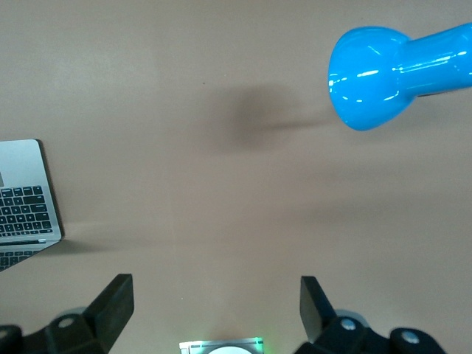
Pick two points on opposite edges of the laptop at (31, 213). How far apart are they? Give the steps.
True span ≈ 23.5 cm
Edges: (31, 139), (31, 255)
Apparent span = 255 - 139 = 116 px
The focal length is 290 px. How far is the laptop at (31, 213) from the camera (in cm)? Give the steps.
Depth = focal length * true span / apparent span = 290 * 23.5 / 116 = 58.8 cm
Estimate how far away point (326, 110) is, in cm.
55.2
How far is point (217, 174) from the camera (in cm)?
57.5
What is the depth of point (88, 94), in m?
0.529
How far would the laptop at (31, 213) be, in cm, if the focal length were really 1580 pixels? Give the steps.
Depth = focal length * true span / apparent span = 1580 * 23.5 / 116 = 320.1 cm
